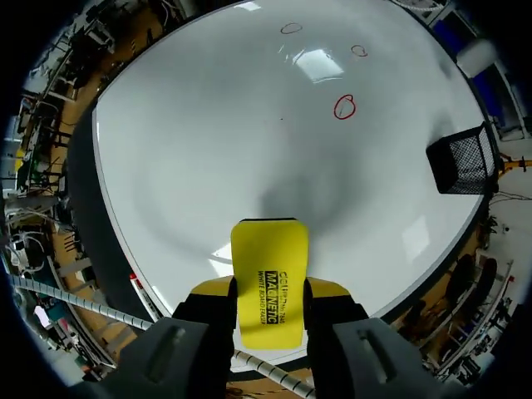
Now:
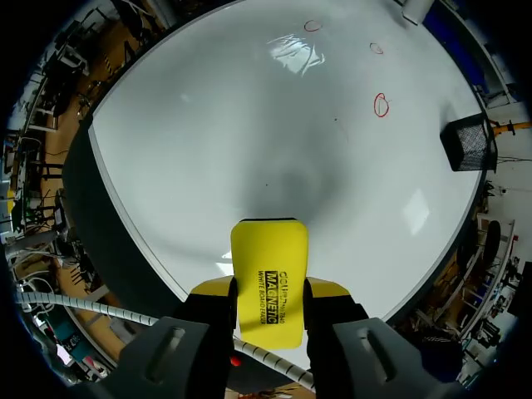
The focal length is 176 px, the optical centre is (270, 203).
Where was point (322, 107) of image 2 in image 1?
[271, 107]
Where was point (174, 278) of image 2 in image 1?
[128, 246]
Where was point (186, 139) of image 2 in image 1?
[153, 131]
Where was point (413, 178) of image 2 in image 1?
[376, 192]
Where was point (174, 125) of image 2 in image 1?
[148, 118]
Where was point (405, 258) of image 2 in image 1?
[354, 282]
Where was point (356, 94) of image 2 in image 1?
[315, 94]
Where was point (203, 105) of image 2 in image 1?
[170, 103]
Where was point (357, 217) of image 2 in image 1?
hidden
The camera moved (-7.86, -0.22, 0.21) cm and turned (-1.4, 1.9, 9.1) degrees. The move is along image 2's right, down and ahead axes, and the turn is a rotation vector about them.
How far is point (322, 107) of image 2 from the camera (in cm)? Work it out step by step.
Match in image 1: (271, 107)
Lens distortion: too large to triangulate
Estimated depth: about 16.5 cm
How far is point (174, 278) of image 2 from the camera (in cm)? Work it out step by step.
Match in image 1: (128, 246)
Lens distortion: too large to triangulate
Estimated depth: about 17.8 cm
